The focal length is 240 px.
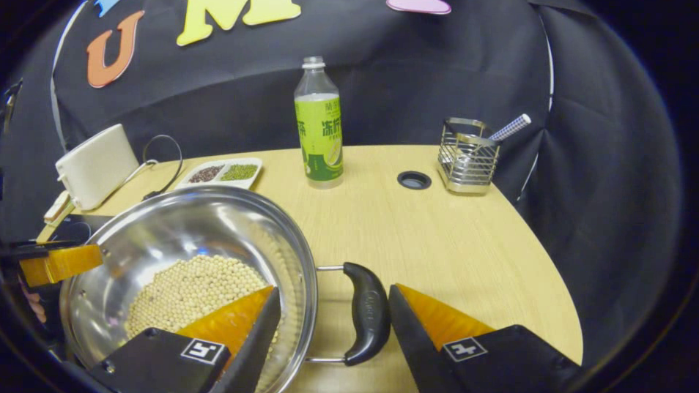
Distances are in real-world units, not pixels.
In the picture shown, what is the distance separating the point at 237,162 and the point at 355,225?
290 millimetres

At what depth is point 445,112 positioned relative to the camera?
0.564m

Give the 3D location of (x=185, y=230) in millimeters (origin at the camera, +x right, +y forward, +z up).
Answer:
(-192, 226, -45)

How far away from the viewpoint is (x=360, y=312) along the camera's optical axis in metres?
0.124

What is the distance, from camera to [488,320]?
163mm

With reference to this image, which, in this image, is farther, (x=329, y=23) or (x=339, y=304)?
(x=329, y=23)

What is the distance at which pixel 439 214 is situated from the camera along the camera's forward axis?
0.300 meters

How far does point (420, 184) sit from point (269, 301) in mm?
306

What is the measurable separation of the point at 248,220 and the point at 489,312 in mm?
258

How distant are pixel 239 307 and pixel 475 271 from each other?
0.225m

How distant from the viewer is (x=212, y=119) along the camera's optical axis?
53.5 centimetres

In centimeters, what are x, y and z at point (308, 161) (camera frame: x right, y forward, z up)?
(-5.9, 33.7, 5.8)

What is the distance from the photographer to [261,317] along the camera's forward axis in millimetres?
101

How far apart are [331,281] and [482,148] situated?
288 mm

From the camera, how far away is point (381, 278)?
21.8 centimetres

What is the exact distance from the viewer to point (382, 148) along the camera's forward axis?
0.489 metres

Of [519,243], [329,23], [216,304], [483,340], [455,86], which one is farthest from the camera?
[455,86]

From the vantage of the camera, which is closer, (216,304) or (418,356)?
(418,356)

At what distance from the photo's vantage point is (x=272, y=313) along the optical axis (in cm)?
11.4

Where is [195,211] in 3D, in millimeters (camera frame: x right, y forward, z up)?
(-173, 227, -18)

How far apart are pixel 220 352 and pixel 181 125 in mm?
709

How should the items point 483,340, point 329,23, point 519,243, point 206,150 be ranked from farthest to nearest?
point 206,150 → point 329,23 → point 519,243 → point 483,340

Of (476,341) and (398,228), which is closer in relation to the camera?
(476,341)
